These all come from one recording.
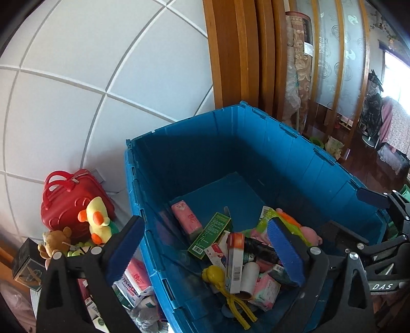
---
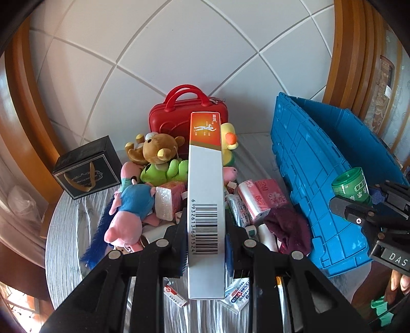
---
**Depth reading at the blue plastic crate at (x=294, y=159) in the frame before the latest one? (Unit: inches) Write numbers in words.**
Fifteen inches

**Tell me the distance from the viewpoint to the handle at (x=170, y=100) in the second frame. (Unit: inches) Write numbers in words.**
Twenty inches

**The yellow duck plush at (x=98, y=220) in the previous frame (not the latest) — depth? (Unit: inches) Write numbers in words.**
Sixteen inches

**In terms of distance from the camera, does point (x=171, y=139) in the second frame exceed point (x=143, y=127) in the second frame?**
No

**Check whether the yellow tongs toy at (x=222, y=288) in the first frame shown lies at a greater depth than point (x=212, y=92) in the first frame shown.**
No

